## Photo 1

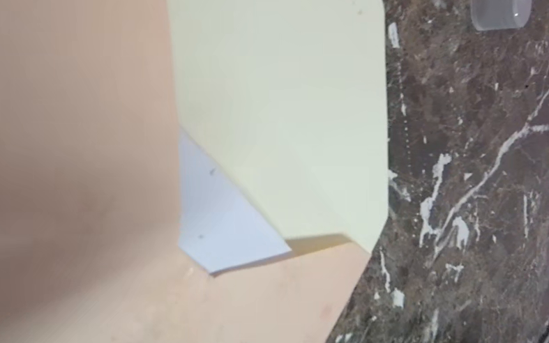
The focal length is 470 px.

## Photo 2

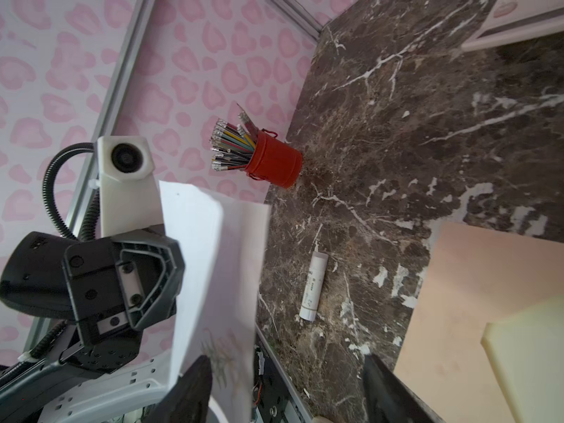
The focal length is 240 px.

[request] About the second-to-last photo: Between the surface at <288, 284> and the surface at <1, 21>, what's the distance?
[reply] 114 mm.
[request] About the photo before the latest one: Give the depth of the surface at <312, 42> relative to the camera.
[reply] 164 mm.
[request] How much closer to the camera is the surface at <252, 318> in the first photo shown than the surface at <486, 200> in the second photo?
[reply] 58 mm.
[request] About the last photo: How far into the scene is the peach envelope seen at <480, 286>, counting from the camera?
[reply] 208 mm.
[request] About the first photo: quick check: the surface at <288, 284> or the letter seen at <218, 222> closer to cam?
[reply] The letter seen at <218, 222>.
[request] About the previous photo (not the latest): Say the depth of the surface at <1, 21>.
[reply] 105 mm.
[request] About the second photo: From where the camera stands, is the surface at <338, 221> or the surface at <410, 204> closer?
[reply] The surface at <410, 204>.
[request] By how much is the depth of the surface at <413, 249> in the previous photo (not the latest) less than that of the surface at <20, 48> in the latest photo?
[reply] 239 mm.
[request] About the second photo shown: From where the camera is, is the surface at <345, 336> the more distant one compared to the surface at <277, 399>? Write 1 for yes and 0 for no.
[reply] 0
